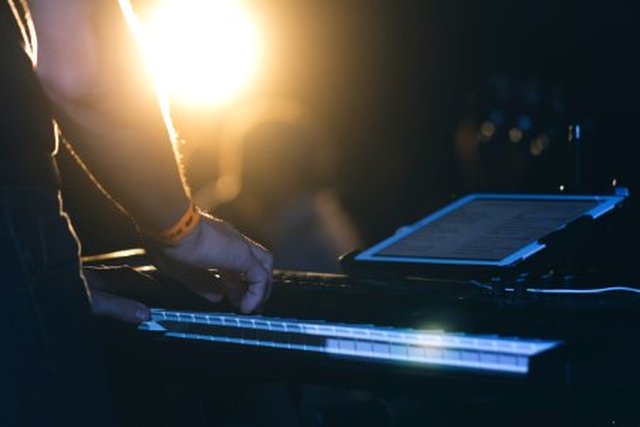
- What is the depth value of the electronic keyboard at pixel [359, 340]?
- 46.0 in or so.
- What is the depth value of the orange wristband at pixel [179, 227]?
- 47.8 in or so.
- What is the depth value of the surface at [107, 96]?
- 46.2 in or so.
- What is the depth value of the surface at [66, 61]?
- 45.0 in or so.
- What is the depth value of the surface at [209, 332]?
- 49.8 in or so.
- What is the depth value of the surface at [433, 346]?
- 44.4 in or so.
